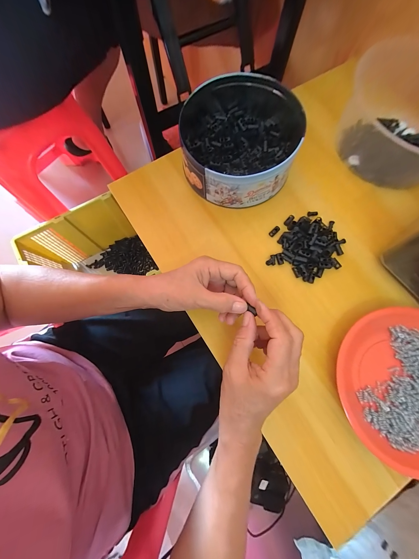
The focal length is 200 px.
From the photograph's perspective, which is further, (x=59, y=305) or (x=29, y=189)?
(x=29, y=189)

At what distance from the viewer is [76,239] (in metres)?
0.760

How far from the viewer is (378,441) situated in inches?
9.85

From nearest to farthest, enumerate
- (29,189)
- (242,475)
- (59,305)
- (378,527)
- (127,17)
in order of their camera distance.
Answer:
(242,475) < (59,305) < (378,527) < (127,17) < (29,189)

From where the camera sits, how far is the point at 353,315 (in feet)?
0.988

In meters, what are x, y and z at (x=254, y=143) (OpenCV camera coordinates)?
(0.080, -0.239, 0.355)

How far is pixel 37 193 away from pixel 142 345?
57.7 cm

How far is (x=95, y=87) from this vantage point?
644 millimetres

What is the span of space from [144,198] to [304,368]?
394mm

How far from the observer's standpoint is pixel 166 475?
359 mm

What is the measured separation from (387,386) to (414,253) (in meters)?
0.182

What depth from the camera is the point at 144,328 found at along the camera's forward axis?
1.380ft

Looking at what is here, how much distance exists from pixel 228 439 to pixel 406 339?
28.2 cm

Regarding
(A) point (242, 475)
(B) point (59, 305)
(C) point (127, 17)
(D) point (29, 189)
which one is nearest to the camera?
(A) point (242, 475)

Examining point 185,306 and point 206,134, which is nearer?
point 185,306

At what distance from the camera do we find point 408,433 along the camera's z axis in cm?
25.5

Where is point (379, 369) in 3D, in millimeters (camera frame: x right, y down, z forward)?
(238, 126, 282)

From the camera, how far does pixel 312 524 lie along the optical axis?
1.425ft

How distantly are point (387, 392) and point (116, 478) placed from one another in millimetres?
395

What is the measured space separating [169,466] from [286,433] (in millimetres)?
238

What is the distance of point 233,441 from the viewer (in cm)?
20.6

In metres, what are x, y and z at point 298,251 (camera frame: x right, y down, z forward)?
(0.139, -0.044, 0.315)
